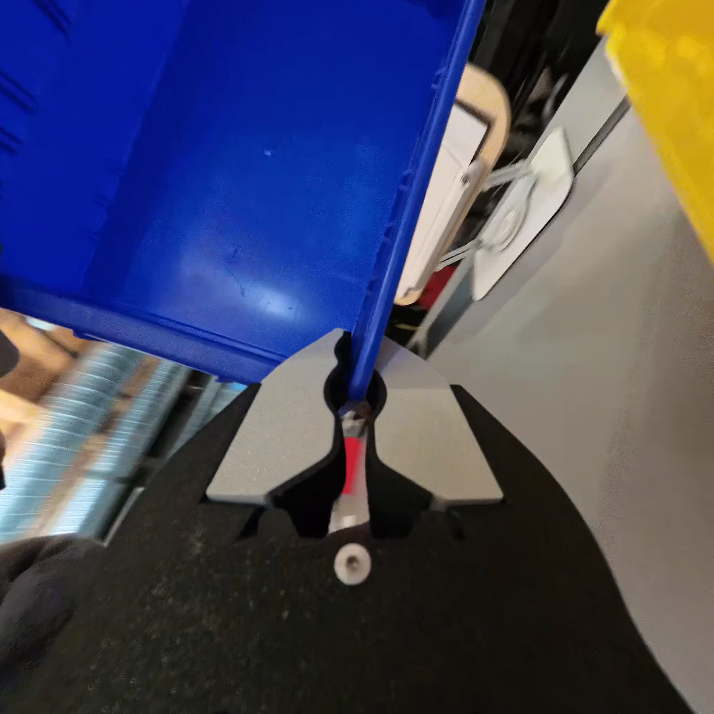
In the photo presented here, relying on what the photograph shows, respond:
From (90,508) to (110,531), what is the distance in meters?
0.586

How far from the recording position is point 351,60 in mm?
199

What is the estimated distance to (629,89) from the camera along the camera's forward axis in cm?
16.8

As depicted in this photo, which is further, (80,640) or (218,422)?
(218,422)

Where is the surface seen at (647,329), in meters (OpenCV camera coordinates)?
(0.219, -0.021, 0.226)

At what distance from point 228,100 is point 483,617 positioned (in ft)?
0.917

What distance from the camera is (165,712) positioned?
3.6cm

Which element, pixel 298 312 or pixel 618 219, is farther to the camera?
pixel 618 219

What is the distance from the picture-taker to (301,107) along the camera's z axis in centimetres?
19.8

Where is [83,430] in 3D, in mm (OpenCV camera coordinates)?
(-2273, 614, 2493)

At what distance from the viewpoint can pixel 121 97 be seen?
18.4 cm

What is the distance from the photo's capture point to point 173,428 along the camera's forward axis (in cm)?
453.2

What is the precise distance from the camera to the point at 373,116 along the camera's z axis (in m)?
0.197

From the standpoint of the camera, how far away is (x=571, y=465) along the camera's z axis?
0.259 m

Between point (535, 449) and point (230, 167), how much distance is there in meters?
0.362

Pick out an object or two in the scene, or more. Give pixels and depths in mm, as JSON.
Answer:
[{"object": "pale grey table", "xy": [579, 425], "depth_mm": 262}]

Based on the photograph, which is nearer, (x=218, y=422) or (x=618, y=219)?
(x=218, y=422)

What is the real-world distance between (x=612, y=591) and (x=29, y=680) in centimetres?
31.0
